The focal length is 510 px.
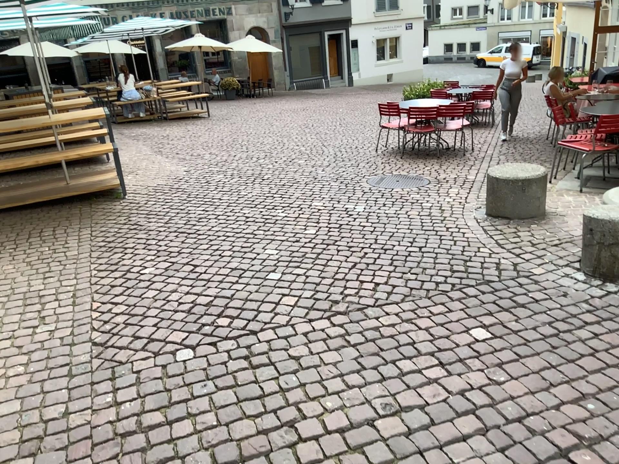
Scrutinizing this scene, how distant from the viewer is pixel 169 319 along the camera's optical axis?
9.92 feet

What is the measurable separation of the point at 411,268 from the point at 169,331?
1.68 m

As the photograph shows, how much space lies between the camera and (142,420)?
218 centimetres

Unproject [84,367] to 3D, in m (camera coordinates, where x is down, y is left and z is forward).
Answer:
(0.68, 1.11, 2.59)

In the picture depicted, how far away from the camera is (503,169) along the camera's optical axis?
4.57m

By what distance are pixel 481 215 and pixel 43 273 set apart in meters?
3.69

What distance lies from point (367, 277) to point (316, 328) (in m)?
0.74

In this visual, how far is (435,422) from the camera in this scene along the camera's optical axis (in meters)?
2.05

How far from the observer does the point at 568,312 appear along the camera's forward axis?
2.86 m

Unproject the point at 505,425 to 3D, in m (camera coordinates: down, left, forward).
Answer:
(0.76, -0.79, 2.02)

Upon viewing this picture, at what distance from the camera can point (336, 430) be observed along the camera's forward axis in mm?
2047

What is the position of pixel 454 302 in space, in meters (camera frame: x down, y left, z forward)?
(0.42, -0.89, 3.05)

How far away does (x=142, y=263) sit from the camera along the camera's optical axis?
12.7 ft

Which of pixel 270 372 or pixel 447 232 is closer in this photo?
pixel 270 372

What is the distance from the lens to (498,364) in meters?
2.41

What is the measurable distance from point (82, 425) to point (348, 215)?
123 inches

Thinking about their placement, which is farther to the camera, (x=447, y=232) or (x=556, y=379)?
(x=447, y=232)

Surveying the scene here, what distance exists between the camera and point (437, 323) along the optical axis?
2.81 metres

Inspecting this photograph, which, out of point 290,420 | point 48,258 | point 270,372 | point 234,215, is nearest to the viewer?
point 290,420

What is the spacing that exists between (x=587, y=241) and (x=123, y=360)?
2.85 m

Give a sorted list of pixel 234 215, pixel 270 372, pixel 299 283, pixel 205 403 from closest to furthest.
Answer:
pixel 205 403 → pixel 270 372 → pixel 299 283 → pixel 234 215

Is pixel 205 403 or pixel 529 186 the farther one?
pixel 529 186

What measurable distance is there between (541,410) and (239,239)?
2.75 metres
